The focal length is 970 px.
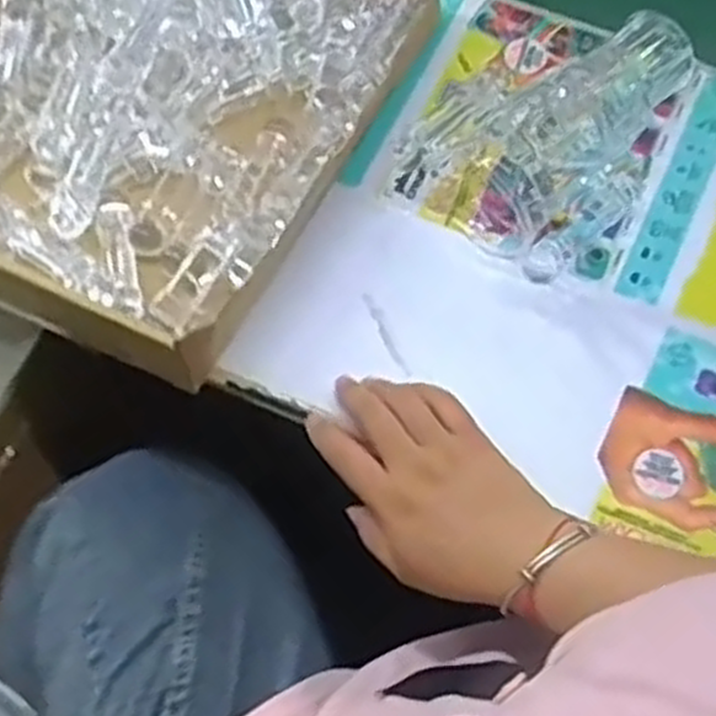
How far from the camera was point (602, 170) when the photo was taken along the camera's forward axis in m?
0.573

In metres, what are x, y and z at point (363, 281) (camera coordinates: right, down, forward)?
(0.004, -0.045, 0.587)

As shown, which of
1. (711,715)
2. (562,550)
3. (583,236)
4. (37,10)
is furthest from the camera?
(37,10)

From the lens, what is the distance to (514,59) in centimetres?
65.9

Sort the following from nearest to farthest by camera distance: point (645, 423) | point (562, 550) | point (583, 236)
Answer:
1. point (562, 550)
2. point (645, 423)
3. point (583, 236)

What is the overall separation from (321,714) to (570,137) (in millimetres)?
362

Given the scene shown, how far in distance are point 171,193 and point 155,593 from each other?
0.792 ft

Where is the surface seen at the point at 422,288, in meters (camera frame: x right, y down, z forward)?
(0.040, -0.041, 0.583)

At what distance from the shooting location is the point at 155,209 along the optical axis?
0.611 m

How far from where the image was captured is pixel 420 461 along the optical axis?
509 mm

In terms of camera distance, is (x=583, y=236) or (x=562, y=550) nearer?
(x=562, y=550)

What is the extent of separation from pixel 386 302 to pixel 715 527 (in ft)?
0.756

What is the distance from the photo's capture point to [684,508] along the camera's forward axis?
0.515 m

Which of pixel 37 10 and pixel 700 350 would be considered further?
pixel 37 10

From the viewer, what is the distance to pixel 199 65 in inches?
25.48

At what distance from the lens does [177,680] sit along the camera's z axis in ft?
1.737

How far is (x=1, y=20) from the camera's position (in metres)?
0.661

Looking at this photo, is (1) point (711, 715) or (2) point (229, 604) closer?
(1) point (711, 715)

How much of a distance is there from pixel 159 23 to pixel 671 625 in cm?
49.7

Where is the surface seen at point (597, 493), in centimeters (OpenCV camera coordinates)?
(13.3, 7.6, 52.3)

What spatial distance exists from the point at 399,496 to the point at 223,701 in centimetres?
14.9

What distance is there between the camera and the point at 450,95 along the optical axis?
24.24 inches

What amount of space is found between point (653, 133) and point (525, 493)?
26.3 cm
